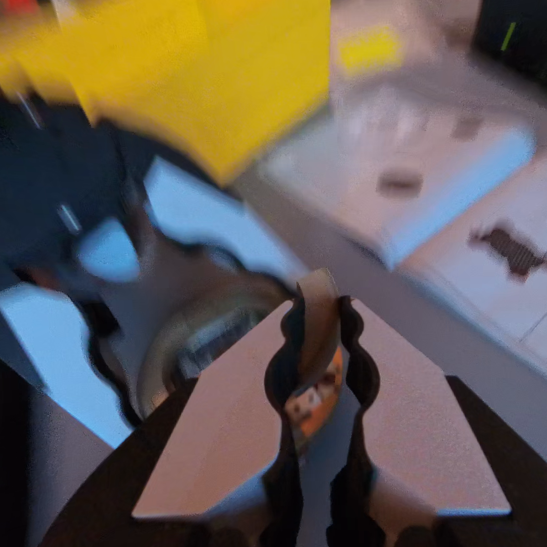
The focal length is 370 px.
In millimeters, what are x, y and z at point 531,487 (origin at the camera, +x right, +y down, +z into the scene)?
(47, 39, 55)

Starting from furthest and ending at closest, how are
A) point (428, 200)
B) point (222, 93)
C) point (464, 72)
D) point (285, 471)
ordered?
point (464, 72), point (222, 93), point (428, 200), point (285, 471)

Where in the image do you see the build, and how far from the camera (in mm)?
(193, 343), 196 mm

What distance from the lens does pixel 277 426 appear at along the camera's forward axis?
0.076m

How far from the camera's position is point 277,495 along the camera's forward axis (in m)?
0.066

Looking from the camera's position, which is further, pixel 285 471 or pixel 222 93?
pixel 222 93

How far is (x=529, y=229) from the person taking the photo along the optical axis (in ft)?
0.829

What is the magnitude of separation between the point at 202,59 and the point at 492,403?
0.316m

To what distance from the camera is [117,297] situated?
1.024ft

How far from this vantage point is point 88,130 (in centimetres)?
17.9

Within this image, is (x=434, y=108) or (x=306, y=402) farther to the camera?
(x=434, y=108)

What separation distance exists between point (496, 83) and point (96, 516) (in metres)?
0.494

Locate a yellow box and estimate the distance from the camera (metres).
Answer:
[198,54], 0.315 metres

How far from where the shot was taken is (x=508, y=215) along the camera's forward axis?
0.265m

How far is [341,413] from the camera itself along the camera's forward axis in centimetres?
19.8

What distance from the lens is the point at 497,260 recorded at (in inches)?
9.44

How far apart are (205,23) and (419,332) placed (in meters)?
0.531

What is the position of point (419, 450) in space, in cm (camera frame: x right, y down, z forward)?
(3.0, 3.6, 6.6)

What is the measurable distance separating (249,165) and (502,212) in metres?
0.238
